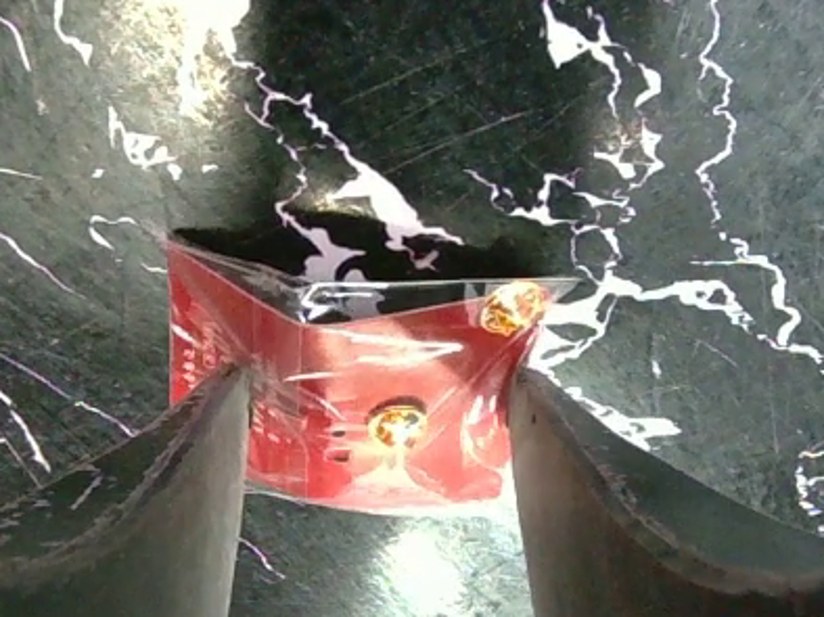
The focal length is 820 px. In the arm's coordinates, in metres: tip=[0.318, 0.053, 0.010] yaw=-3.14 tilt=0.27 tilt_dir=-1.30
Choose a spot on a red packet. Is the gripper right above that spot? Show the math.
Red packet: pixel (377, 415)
Going straight down, the gripper lands at: (383, 393)
Error right in the picture: about -0.001 m
Error up in the picture: about -0.005 m
Picture right, in the arm's axes = (cos(yaw), sin(yaw)) = (cos(-3.14), sin(-3.14)) = (-1.000, -0.002)
Picture up, in the arm's axes = (-sin(yaw), cos(yaw)) = (0.002, -1.000)
Move = error right * picture right + error up * picture up = -0.001 * (-1.000, -0.002) + (-0.005) * (0.002, -1.000) = (0.001, 0.005) m
New position = tip + move = (0.318, 0.053) + (0.001, 0.005) = (0.319, 0.058) m
Length of the move = sqrt(0.001^2 + 0.005^2) = 0.005 m
Lined up (within 0.02 m)? 0.005 < 0.02, so yes
